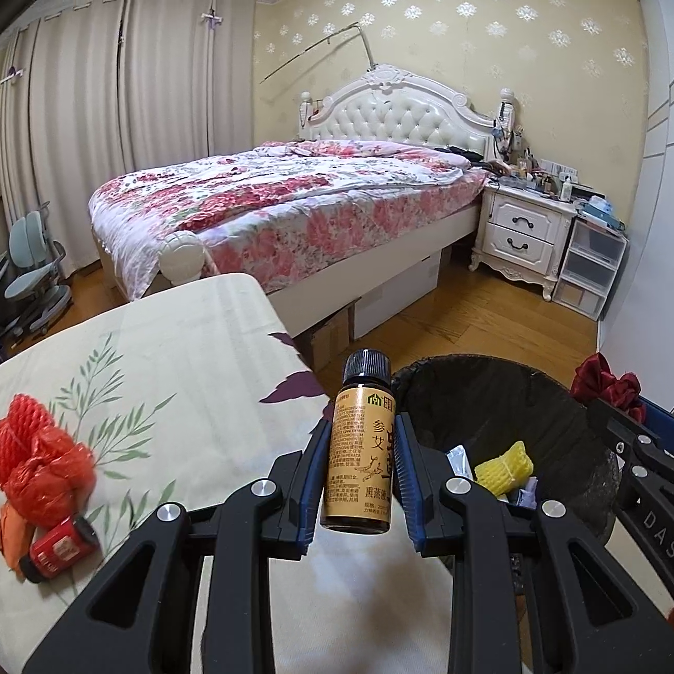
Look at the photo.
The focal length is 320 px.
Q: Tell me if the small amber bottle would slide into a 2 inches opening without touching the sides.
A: Yes.
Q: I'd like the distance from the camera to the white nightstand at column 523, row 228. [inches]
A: The white nightstand at column 523, row 228 sits about 57.5 inches away.
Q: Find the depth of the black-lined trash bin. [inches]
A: Somewhere near 14.0 inches.
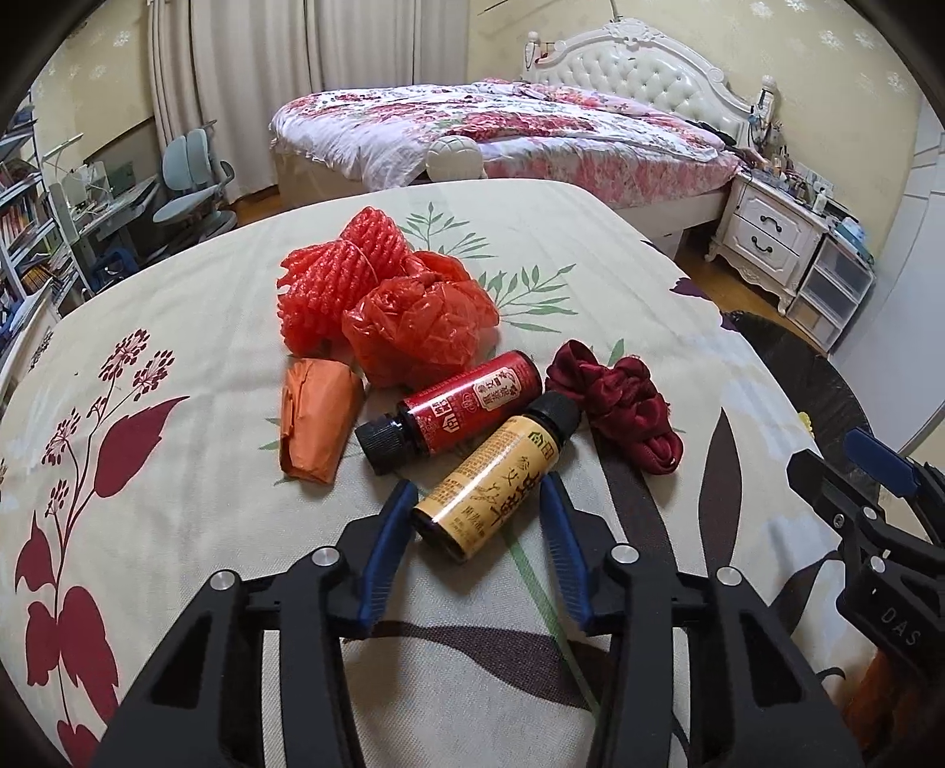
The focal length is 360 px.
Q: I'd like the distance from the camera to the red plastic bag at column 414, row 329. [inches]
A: The red plastic bag at column 414, row 329 sits about 5.0 inches away.
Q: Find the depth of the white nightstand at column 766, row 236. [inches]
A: Somewhere near 46.1 inches.
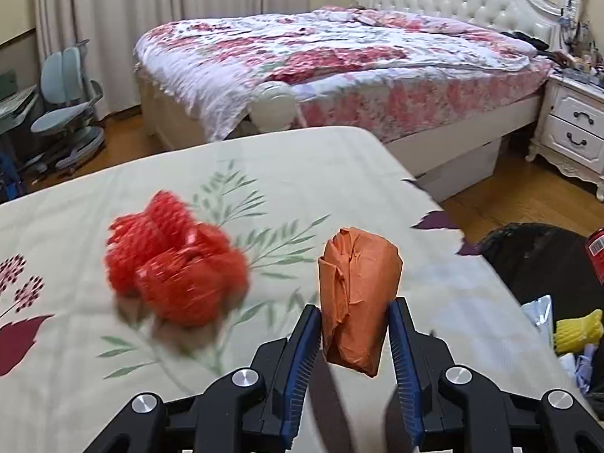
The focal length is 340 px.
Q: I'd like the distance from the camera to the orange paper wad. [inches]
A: The orange paper wad sits about 4.7 inches away.
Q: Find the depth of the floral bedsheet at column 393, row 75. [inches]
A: Somewhere near 32.0 inches.
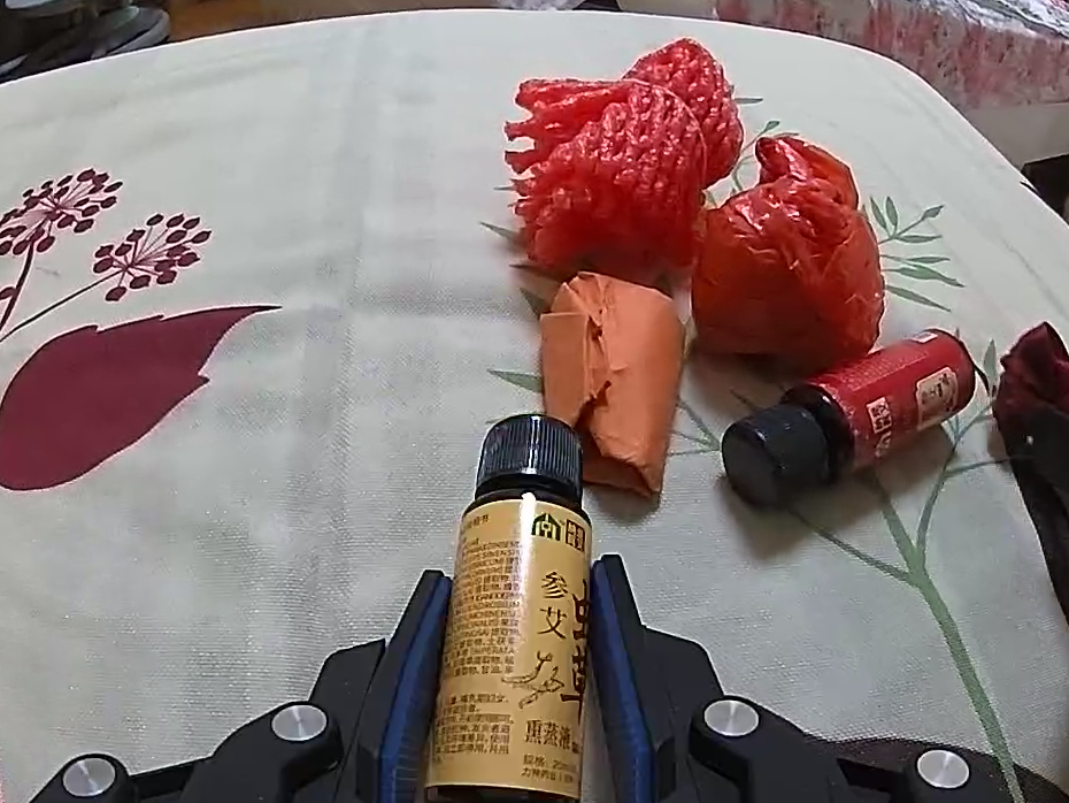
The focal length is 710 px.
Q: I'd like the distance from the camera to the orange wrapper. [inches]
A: The orange wrapper sits about 6.0 inches away.
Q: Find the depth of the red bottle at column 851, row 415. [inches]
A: Somewhere near 5.3 inches.
